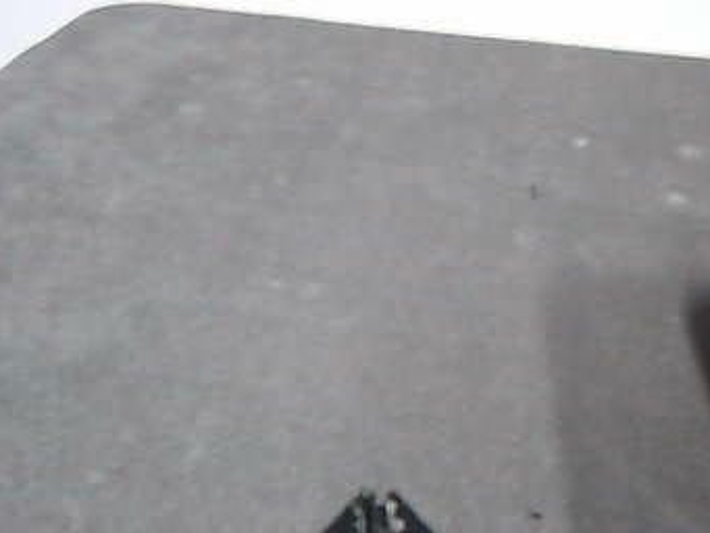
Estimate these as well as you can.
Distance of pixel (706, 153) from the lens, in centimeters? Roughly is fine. It's about 57 cm away.
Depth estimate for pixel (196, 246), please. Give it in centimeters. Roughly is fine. 44 cm.
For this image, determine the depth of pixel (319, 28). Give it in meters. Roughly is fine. That's 0.75 m.
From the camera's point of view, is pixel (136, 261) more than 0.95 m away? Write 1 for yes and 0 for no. 0
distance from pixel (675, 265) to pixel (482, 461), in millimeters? Roughly 183 mm in a straight line.
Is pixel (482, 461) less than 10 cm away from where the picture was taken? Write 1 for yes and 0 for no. 0
